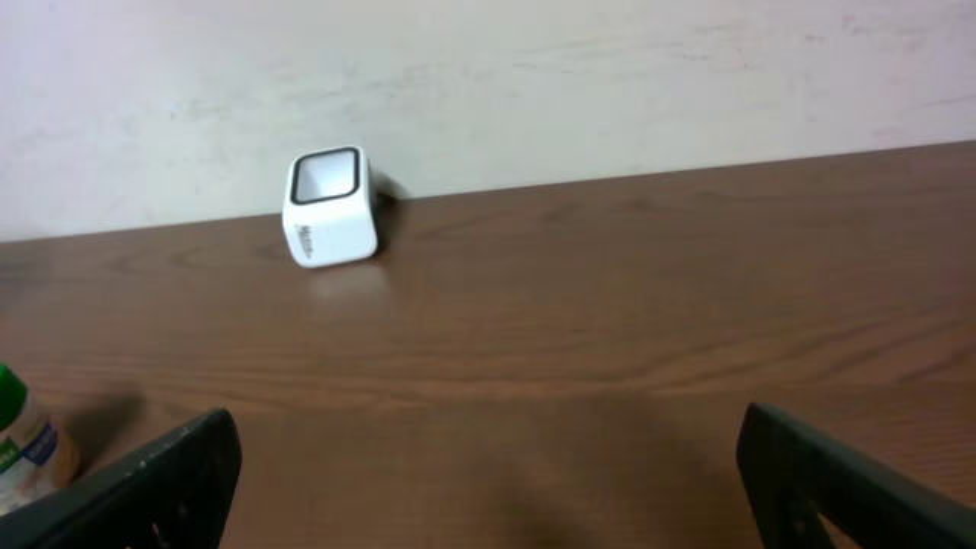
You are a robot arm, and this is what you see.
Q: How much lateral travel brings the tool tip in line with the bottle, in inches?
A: Left by 11.0in
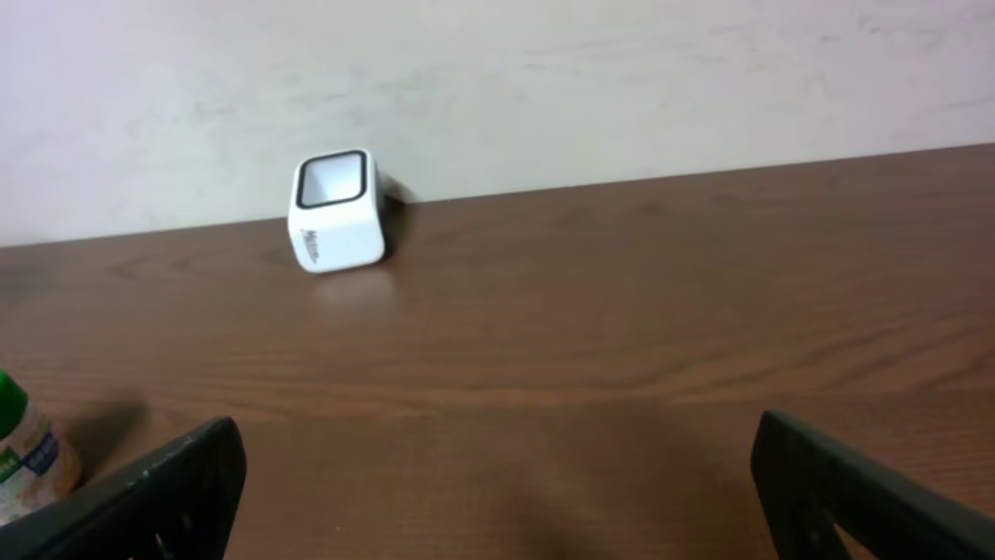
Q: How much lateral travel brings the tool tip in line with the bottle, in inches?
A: Left by 11.0in
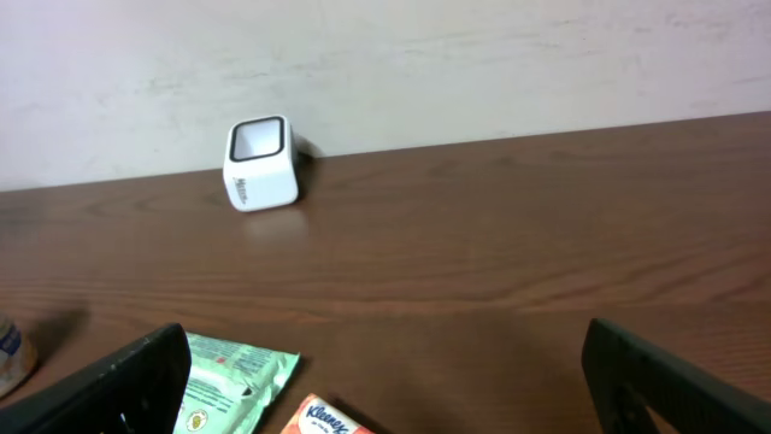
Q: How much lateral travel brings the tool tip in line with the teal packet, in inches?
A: Left by 3.8in
